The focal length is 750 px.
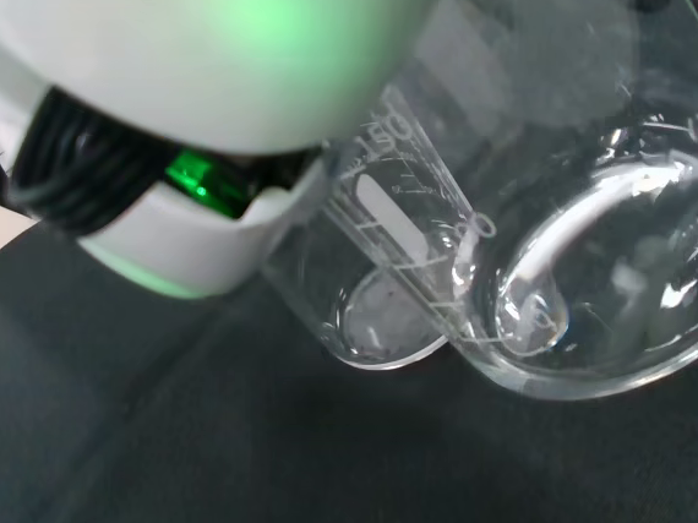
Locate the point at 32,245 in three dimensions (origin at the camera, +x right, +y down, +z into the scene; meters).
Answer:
(-0.192, -0.010, 0.463)

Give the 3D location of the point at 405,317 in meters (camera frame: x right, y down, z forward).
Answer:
(0.019, 0.019, 0.253)

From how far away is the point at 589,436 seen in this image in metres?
0.191

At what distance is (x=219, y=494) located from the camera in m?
0.245

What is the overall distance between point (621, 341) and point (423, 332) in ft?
0.224

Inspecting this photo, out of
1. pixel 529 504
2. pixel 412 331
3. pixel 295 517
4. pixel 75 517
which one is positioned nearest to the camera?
pixel 529 504

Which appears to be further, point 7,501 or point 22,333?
point 22,333

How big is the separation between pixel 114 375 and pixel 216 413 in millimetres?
74

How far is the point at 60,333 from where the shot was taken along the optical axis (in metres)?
0.374

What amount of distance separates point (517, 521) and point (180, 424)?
14.0 cm

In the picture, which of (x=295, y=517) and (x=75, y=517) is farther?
(x=75, y=517)

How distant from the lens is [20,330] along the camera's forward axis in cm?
39.7

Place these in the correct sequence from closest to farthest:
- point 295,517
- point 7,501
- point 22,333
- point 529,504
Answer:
1. point 529,504
2. point 295,517
3. point 7,501
4. point 22,333

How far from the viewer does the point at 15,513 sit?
0.964 feet

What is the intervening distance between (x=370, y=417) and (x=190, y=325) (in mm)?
116

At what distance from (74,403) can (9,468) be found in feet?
0.118

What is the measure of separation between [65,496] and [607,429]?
0.202 metres

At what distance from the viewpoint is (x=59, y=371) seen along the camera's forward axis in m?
0.348

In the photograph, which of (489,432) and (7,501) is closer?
(489,432)

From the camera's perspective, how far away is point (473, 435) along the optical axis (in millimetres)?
209

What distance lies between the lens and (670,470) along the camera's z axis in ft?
0.575

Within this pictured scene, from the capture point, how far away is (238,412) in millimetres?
267

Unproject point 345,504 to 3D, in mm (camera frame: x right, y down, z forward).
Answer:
(-1, 70, 216)
